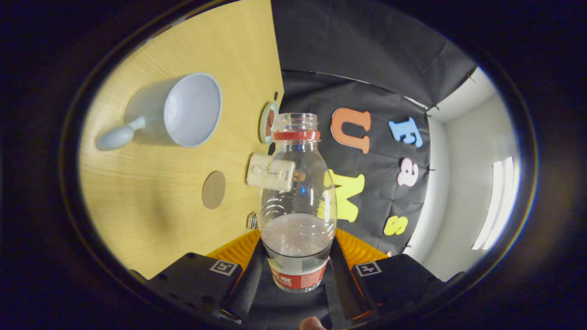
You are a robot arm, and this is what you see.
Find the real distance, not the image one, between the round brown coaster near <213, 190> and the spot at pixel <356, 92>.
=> 113.4 cm.
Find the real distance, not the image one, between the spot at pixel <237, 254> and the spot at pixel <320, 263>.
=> 6.7 cm.
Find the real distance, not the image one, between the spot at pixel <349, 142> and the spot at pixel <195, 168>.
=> 86.6 cm.
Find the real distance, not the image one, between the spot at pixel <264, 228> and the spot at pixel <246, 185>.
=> 46.7 cm.
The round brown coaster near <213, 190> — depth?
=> 33.2 cm.
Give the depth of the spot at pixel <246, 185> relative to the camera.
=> 53.7 cm.
